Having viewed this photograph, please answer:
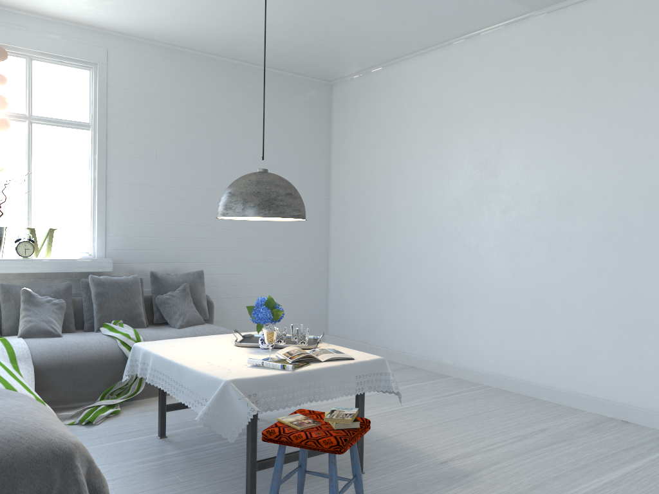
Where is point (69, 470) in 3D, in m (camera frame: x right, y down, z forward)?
(-1.22, 1.00, 2.69)

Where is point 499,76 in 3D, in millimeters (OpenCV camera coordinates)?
(1722, -1833, 5773)

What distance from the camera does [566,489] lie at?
11.2 ft

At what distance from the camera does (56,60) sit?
19.4 feet

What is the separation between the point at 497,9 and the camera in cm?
540

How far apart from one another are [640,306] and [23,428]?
4.49 metres

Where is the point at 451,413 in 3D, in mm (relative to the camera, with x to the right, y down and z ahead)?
(1043, 1335, 4882)

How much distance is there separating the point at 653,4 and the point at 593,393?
3.27 meters

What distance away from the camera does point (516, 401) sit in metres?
5.28

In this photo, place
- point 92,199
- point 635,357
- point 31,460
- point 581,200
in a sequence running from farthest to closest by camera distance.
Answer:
point 92,199 → point 581,200 → point 635,357 → point 31,460

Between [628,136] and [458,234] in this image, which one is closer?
[628,136]

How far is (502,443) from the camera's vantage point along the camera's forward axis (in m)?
4.16

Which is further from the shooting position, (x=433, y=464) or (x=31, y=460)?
(x=433, y=464)

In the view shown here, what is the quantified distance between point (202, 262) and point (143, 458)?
3.44 meters

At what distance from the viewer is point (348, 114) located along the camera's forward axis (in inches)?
303

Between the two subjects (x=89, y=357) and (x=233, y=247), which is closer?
(x=89, y=357)

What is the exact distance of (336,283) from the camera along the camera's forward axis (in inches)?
311

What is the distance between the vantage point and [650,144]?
4618 millimetres

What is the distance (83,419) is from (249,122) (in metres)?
4.20

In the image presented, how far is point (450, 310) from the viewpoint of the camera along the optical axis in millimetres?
6286

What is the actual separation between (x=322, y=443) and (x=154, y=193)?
4.71 metres

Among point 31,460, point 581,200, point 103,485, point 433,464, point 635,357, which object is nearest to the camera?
point 31,460

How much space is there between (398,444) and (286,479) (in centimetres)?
148
